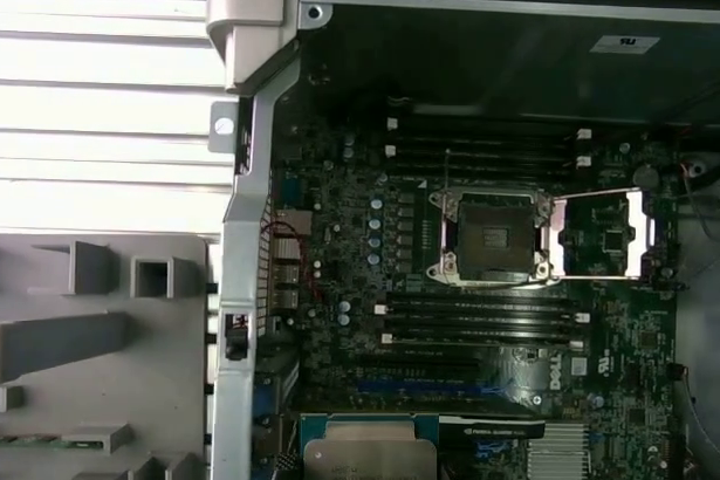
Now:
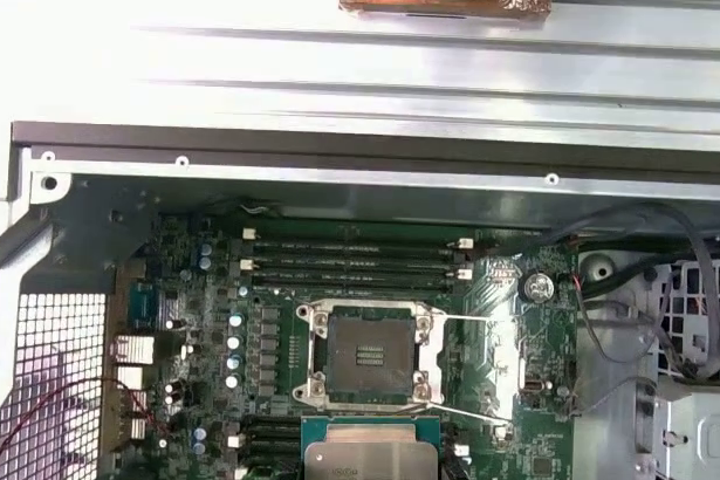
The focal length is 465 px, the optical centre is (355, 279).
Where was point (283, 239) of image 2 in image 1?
[416, 133]
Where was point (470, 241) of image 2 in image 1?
[588, 132]
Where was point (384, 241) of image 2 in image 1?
[508, 136]
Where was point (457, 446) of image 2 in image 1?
[578, 314]
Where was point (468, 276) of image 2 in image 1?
[588, 163]
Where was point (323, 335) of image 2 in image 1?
[454, 219]
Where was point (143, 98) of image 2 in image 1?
hidden
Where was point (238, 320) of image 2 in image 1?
[379, 203]
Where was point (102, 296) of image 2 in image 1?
[271, 170]
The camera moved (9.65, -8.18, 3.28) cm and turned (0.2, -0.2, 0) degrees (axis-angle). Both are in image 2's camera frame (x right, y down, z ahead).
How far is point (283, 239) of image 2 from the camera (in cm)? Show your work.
Match in image 1: (416, 133)
Lens distortion: small
With the camera's turn undone = (416, 133) rotated by (-0.2, 0.2, 0) degrees = (418, 135)
Disparity in x = 418 - 283 = 135 px
Pixels from centre = 418 - 355 = 63 px
Depth = (focal length · move right - pixels from centre · move ahead) / disparity = (465 · 9.65 - 63 · 3.28) / 135 = (4487.25 - 206.64) / 135 = 4280.61 / 135 = 31.7 cm
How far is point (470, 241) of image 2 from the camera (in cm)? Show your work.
Match in image 1: (588, 132)
Lens distortion: small
With the camera's turn undone = (588, 132) rotated by (-0.2, 0.2, 0) degrees = (590, 134)
Disparity in x = 590 - 470 = 120 px
Pixels from centre = 590 - 355 = 235 px
Depth = (focal length · move right - pixels from centre · move ahead) / disparity = (465 · 9.65 - 235 · 3.28) / 120 = (4487.25 - 770.8) / 120 = 3716.45 / 120 = 31.0 cm
